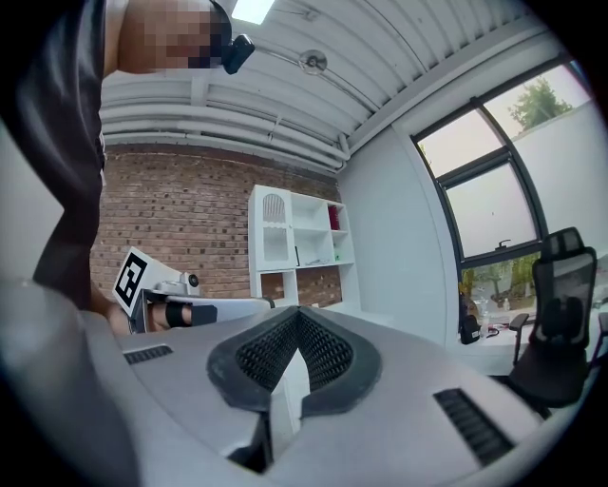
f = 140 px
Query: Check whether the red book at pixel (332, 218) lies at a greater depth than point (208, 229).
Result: Yes.
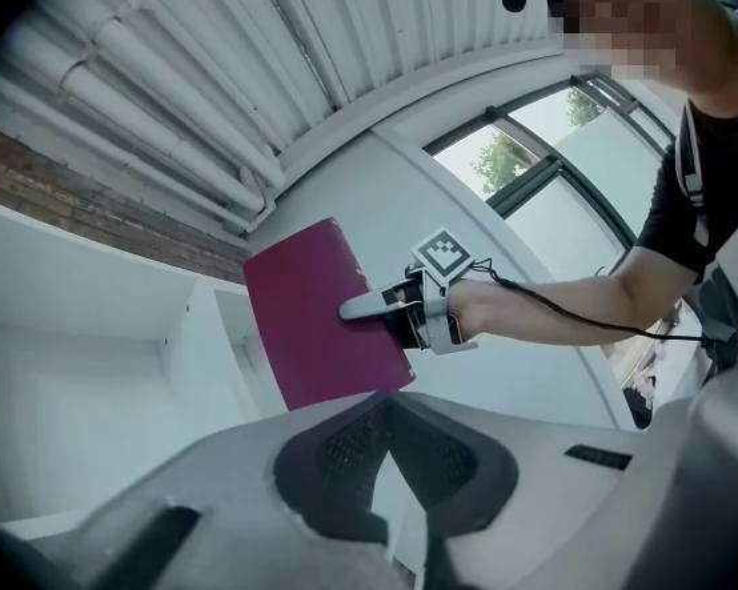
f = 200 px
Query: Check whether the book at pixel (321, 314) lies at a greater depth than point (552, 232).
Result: No.
